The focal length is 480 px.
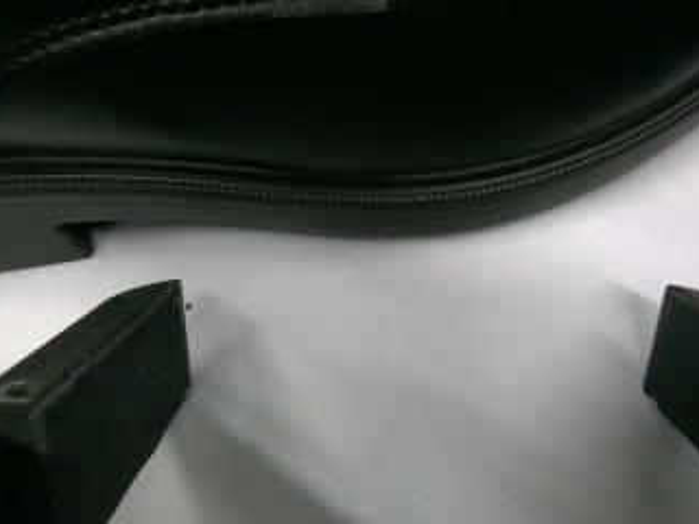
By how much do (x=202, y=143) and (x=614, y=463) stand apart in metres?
0.12

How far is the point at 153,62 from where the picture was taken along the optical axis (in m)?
0.08

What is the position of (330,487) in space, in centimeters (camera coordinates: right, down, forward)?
(-0.4, 5.4, 11.4)

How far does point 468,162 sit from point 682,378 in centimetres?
6.1

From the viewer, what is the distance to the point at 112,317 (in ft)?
0.24

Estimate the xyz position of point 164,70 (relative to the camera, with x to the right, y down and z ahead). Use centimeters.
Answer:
(-3.1, -3.2, 8.1)

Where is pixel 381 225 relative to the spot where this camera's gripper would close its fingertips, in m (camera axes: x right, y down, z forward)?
(-0.005, -0.015, 0.007)

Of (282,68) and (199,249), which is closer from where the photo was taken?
(282,68)

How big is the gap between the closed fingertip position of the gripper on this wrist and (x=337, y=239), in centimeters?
2.9

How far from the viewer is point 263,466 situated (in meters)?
0.12

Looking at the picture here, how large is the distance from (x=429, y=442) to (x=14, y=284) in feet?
0.39

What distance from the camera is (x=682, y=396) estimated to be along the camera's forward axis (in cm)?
8.3

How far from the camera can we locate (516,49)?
0.281 feet

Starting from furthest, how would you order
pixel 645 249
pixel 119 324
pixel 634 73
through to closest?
pixel 645 249 > pixel 634 73 > pixel 119 324

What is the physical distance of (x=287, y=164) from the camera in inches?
4.13

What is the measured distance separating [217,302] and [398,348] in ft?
0.16

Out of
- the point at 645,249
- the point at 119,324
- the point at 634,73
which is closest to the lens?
the point at 119,324

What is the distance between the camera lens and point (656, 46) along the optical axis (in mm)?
93

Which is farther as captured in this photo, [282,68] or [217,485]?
[217,485]

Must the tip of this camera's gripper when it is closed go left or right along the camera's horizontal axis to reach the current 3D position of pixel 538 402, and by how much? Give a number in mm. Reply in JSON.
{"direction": "right", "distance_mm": 34}

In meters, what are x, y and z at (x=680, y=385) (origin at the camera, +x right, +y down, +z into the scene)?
(0.060, 0.022, 0.083)

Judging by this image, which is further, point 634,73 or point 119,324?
point 634,73

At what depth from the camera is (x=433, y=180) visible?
0.11m

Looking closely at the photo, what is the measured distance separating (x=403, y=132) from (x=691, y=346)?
6.7cm

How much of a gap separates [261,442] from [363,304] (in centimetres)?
4.3

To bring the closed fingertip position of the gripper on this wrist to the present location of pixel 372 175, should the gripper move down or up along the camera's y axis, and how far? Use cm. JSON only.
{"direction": "up", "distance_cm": 2.6}

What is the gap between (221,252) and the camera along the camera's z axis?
134 mm
